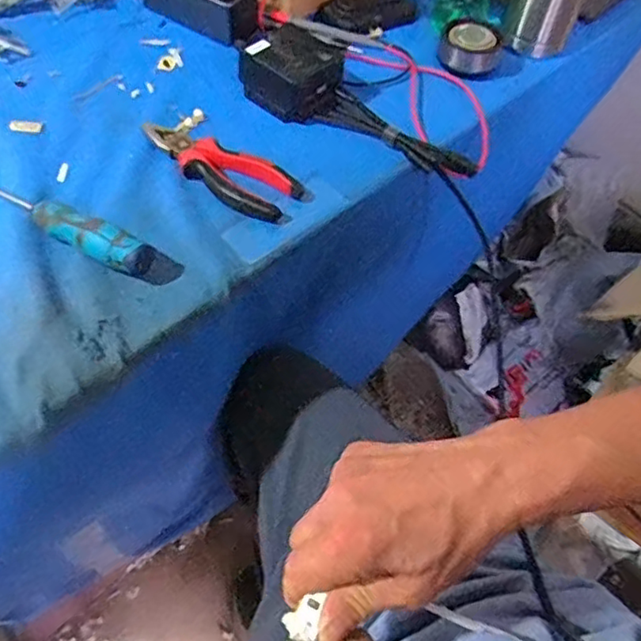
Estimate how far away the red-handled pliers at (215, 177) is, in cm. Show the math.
Opposite edges: (146, 124), (301, 201)
True size across the line of sight ≈ 15.1 cm
Size in pixels = √((301 − 146)² + (201 − 124)²) = 173 px
Focal length ≈ 600 px
Depth = focal length × true size / size in pixels = 600 × 15.1 / 173 = 52.4 cm
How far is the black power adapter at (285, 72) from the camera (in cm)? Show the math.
Opposite edges: (238, 71), (343, 71)
True size across the line of sight ≈ 10.3 cm
Size in pixels = 343 − 238 = 105 px
Depth = focal length × true size / size in pixels = 600 × 10.3 / 105 = 58.9 cm
